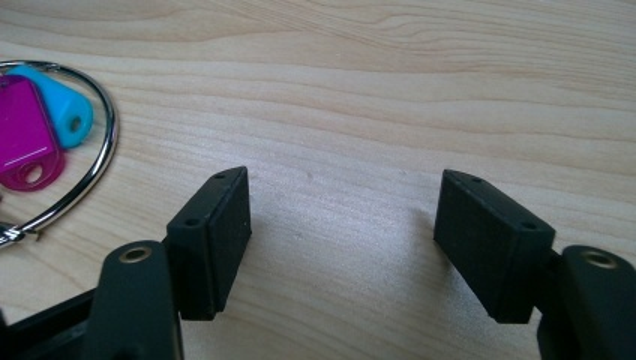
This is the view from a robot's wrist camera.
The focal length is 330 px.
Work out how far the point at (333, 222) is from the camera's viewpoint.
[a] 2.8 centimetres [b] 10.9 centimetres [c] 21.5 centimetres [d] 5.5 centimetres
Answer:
[b] 10.9 centimetres
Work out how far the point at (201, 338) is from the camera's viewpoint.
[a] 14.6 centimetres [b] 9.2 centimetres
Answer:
[b] 9.2 centimetres
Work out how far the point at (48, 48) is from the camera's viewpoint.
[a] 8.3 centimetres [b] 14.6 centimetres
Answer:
[b] 14.6 centimetres
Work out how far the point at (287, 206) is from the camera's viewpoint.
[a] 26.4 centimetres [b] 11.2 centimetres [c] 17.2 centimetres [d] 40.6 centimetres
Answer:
[b] 11.2 centimetres
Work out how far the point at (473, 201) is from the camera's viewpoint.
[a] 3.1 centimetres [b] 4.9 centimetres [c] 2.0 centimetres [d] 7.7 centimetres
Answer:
[d] 7.7 centimetres
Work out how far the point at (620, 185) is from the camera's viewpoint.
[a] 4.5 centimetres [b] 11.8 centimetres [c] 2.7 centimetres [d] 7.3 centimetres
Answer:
[b] 11.8 centimetres
